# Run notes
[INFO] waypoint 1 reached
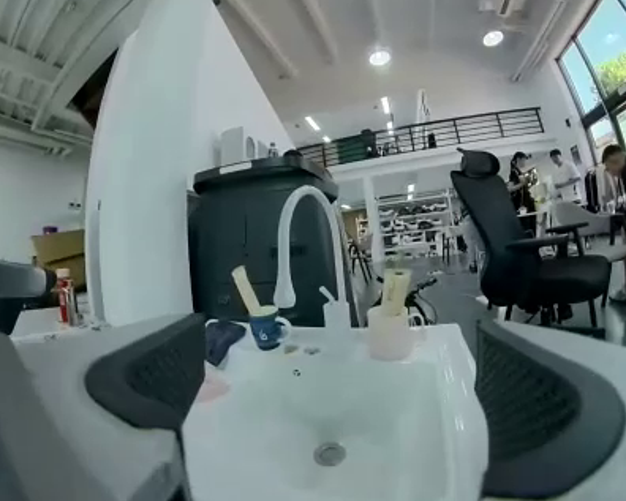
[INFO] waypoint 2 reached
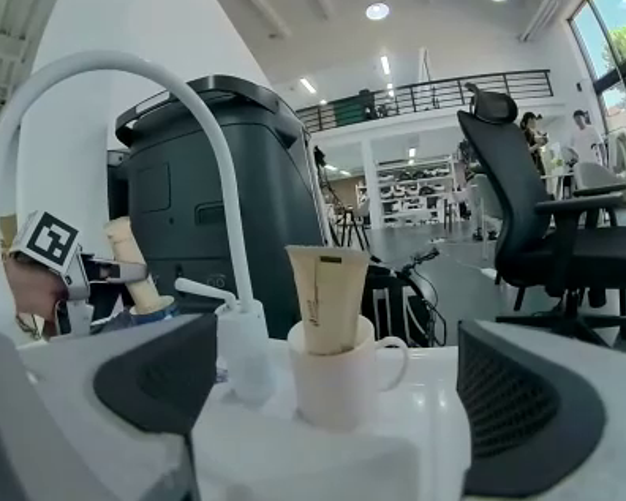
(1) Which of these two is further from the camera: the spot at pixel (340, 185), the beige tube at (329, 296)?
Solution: the spot at pixel (340, 185)
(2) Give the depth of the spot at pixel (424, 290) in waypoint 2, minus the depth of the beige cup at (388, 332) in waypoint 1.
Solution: 425 mm
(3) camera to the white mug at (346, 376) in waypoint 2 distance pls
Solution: ~195 mm
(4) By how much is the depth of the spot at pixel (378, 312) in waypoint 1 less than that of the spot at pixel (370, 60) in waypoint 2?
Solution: 3778 mm
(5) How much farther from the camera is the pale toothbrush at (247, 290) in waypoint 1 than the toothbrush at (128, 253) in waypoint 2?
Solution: 251 mm
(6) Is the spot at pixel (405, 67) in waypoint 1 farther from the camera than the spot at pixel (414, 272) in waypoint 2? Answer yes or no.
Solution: yes
